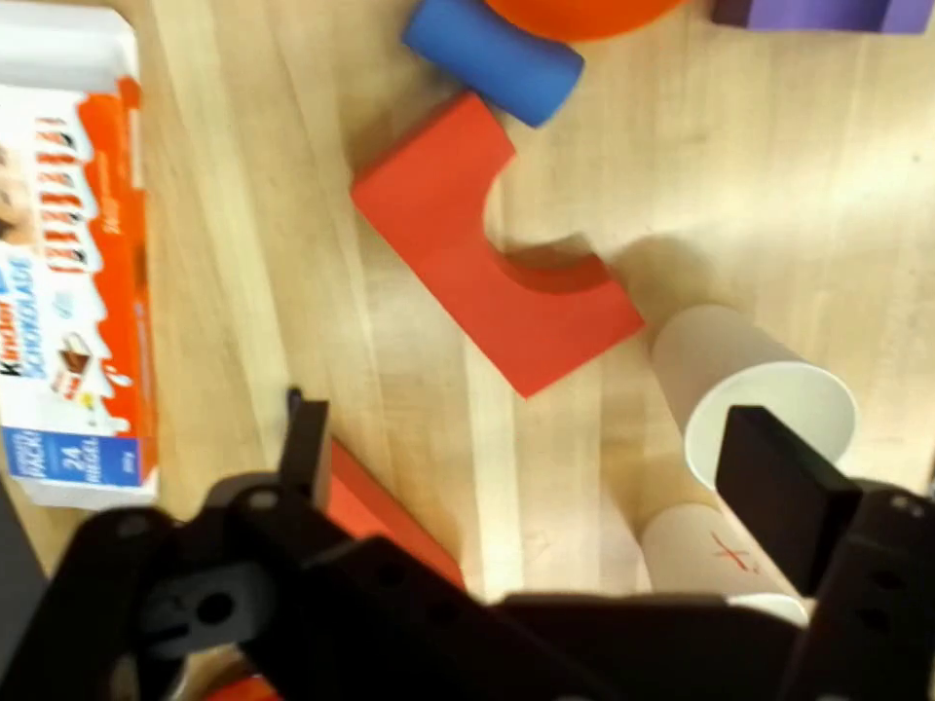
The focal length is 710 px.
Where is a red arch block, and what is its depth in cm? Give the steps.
Location: (543, 317)
Edges: (408, 139), (582, 362)
Size in the image = √((582 - 408)² + (362 - 139)²) = 283 px
Actual size ≈ 14.7 cm
Depth = focal length · actual size / size in the image = 710 · 14.7 / 283 = 36.9 cm
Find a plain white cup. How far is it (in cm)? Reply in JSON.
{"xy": [726, 368], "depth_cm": 33.3}
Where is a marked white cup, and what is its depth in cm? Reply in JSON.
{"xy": [703, 561], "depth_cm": 42.4}
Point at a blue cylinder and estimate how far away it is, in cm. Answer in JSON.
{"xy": [517, 66], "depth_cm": 31.0}
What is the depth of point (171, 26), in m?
0.342
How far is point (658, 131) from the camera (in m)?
0.355
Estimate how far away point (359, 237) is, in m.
0.384
